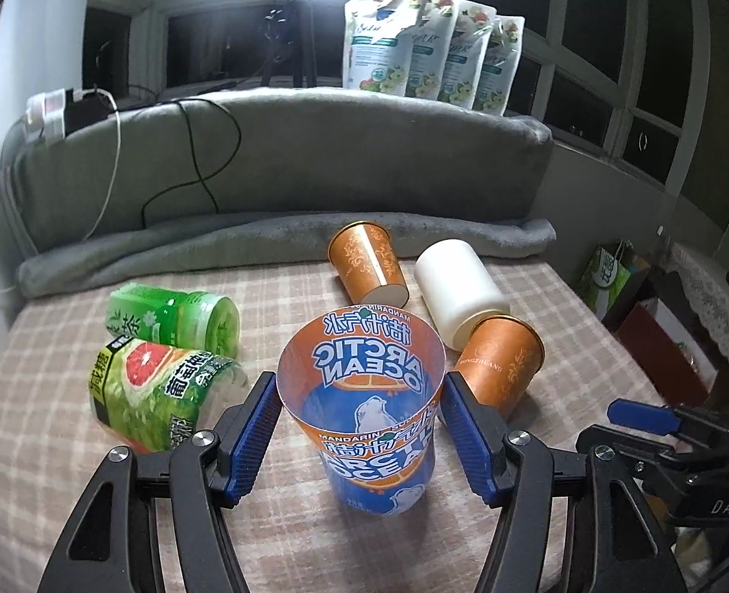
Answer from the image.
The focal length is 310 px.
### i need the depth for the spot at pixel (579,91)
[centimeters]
102.6

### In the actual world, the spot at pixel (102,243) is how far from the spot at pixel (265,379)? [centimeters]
35.2

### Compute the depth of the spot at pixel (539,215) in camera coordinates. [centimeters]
47.7

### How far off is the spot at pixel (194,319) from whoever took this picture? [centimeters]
20.1

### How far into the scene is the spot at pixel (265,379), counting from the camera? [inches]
4.2

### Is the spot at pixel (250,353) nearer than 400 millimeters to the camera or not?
yes

